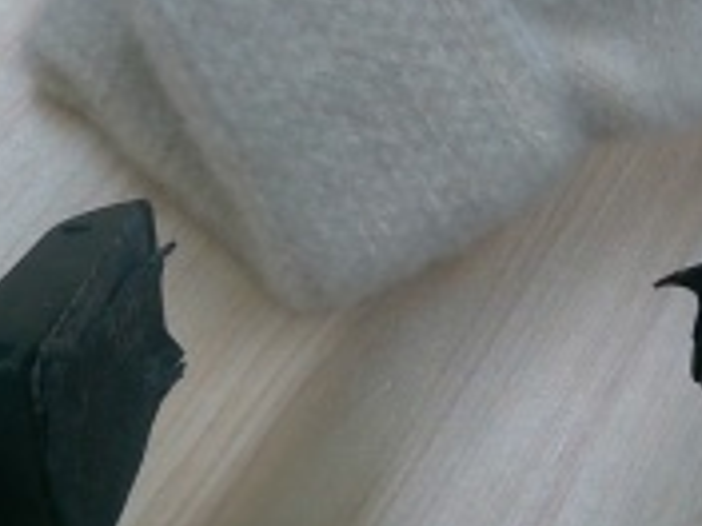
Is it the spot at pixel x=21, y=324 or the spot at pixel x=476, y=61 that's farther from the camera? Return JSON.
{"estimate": "spot at pixel x=476, y=61"}

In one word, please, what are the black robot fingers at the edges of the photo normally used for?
Gripping

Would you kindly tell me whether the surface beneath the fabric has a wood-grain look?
Yes, it does.

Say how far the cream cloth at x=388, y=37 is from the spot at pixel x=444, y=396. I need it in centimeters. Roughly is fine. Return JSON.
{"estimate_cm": 7}

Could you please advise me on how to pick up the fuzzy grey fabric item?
Pinch it gently by a folded edge and lift it slowly so it doesn't snag.

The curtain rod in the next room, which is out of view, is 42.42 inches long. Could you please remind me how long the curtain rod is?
The curtain rod is 42.42 inches long.

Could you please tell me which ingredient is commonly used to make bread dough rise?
Yeast.

